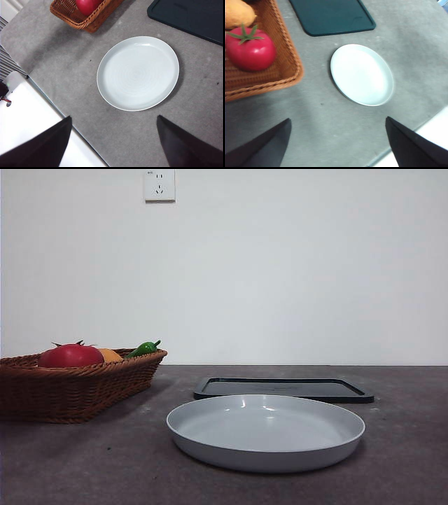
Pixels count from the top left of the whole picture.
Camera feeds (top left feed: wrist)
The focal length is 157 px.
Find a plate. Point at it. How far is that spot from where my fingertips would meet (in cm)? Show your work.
Where the fingertips would meet: pixel (115, 120), depth ≈ 12.3 cm
Plate: pixel (137, 73), depth ≈ 36.3 cm
Forward = object depth - fingertip depth = 36.3 - 12.3 = 24.0 cm
Right of the fingertips ≈ 5.4 cm
Down from the fingertips ≈ -5.2 cm
Total distance = √(forward² + right² + down²) = √(24.0² + 5.4² + (-5.2)²) = 25.1 cm
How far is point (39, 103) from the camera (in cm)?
43.9
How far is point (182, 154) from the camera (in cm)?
8.5
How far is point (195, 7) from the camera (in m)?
0.376
